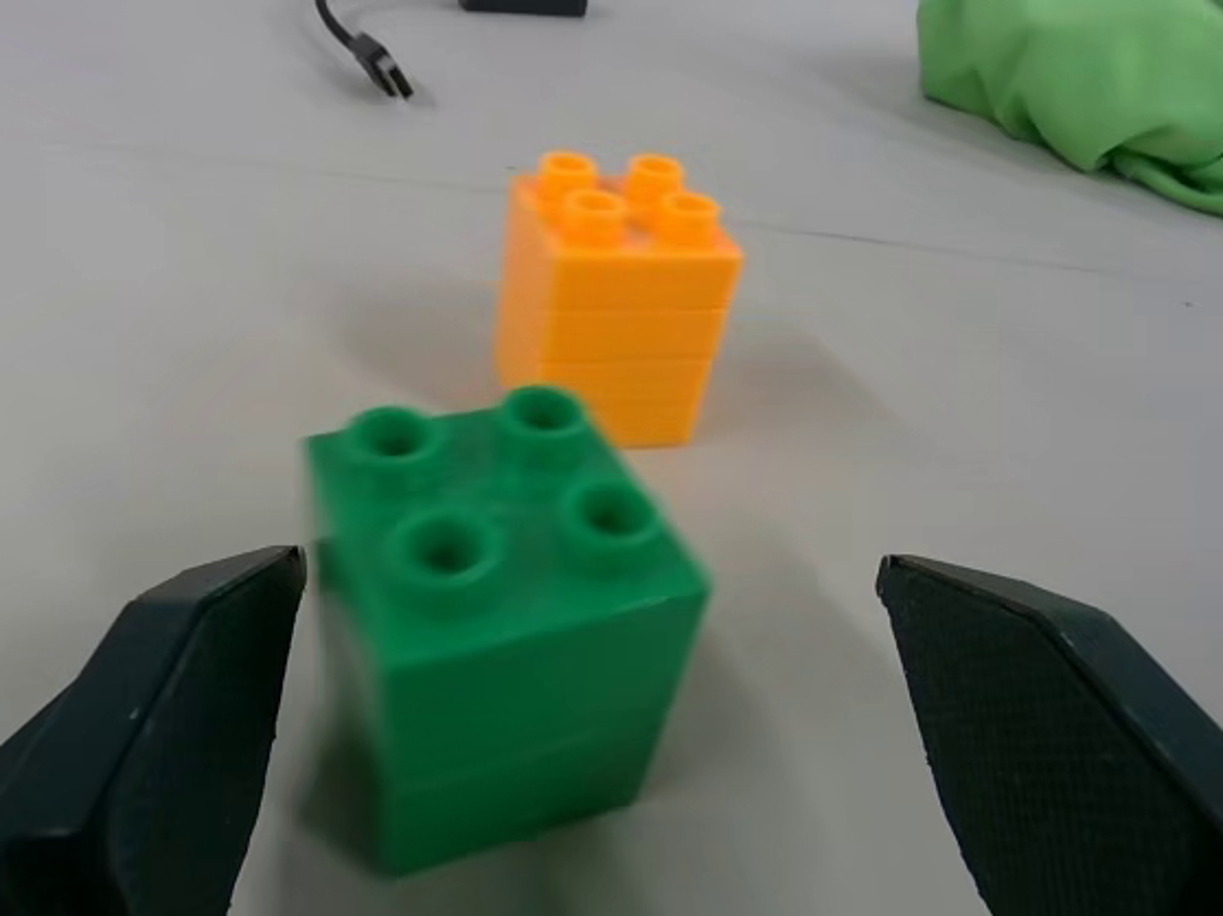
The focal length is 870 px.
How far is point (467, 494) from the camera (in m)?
0.09
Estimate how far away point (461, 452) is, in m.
0.10
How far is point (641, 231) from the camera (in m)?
0.15
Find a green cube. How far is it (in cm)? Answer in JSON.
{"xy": [505, 623], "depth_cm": 8.0}
